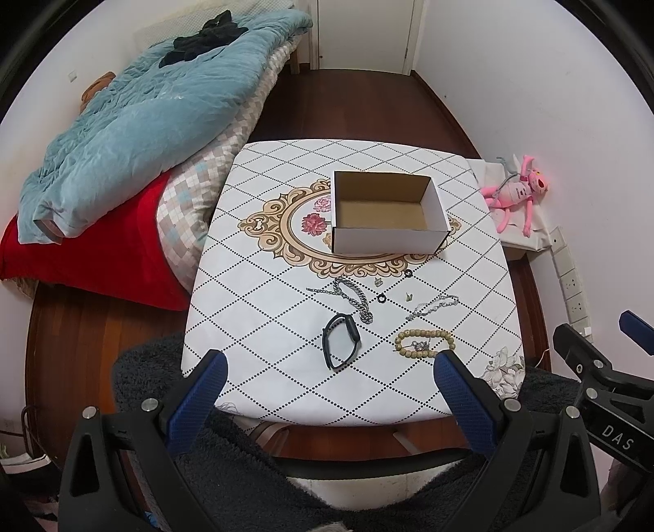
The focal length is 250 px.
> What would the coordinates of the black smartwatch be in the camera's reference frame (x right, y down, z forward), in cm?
(3.2, 7.3, 33.4)
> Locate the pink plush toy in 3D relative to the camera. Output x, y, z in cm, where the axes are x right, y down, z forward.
(74.1, -34.2, 64.2)
